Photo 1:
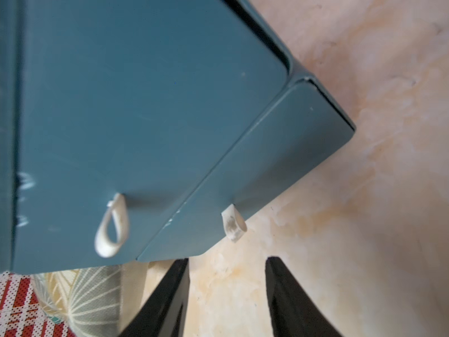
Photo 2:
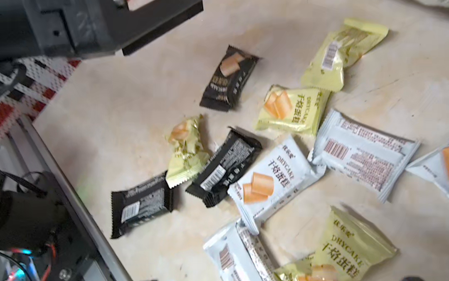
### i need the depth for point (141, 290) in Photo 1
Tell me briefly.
Around 212 mm.

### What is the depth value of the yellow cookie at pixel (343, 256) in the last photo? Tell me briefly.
Depth: 184 mm.

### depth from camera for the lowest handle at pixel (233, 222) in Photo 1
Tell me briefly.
Looks like 127 mm.

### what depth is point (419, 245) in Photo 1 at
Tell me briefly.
About 93 mm from the camera.

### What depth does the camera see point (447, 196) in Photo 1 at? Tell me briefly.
Approximately 90 mm.

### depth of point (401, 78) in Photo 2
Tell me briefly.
237 mm or so.

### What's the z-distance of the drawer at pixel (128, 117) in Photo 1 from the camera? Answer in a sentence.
The drawer at pixel (128, 117) in Photo 1 sits about 64 mm away.

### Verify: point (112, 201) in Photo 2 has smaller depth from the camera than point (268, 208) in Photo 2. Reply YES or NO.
NO

